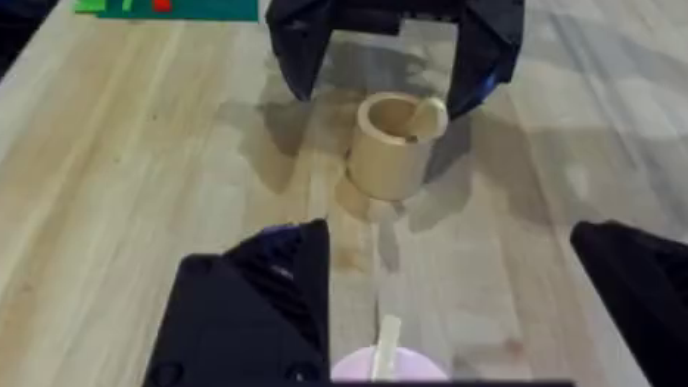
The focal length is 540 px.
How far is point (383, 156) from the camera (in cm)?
37.2
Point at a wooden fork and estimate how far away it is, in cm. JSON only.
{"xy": [385, 345], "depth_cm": 31.0}
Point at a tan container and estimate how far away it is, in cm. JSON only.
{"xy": [395, 152], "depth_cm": 36.7}
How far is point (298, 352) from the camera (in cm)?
11.0
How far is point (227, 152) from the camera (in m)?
0.423
